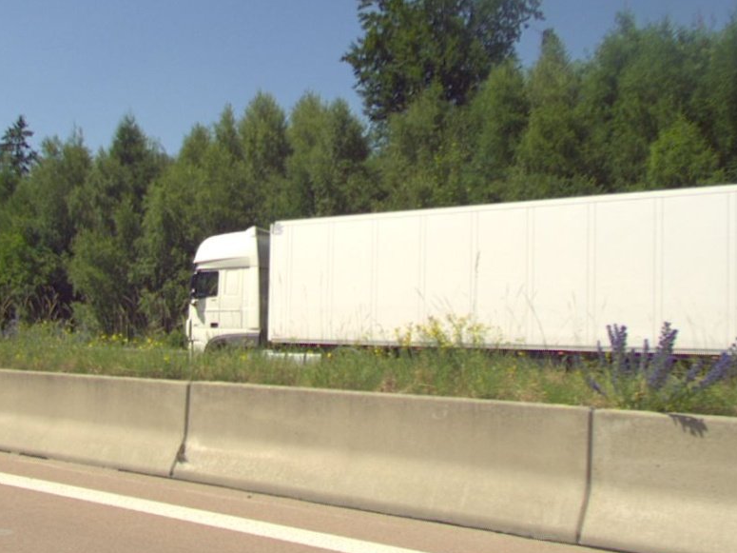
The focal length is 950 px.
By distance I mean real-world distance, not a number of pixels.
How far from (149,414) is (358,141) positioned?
39.1m

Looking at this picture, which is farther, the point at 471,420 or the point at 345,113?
the point at 345,113

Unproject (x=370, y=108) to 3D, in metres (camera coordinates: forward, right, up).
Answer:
(62.08, -0.09, 10.45)

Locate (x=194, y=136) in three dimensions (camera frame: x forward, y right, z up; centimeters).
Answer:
(5649, -1053, 820)

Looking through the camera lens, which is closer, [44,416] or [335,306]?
[44,416]

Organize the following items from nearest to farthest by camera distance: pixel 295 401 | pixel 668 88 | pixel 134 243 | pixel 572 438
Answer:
pixel 572 438
pixel 295 401
pixel 668 88
pixel 134 243

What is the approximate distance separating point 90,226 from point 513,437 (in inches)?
1942

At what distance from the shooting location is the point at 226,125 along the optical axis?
5467 cm

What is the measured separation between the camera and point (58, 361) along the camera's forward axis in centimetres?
989

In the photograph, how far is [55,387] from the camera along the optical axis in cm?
906

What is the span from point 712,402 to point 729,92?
36.8m

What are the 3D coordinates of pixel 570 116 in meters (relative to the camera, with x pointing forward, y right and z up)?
(40.39, 7.92, 6.26)

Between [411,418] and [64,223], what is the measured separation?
5630 cm

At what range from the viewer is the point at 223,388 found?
791cm

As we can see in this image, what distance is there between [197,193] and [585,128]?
19.1 metres

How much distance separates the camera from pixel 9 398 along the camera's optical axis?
31.0 feet

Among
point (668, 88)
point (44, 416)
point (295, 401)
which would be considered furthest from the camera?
point (668, 88)

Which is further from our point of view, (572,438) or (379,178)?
(379,178)

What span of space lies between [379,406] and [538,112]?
116 ft

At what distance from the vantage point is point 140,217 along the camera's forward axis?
5676cm

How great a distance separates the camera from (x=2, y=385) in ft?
31.2

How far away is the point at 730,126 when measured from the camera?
40.1 meters

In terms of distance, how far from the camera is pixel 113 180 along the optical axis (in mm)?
53012
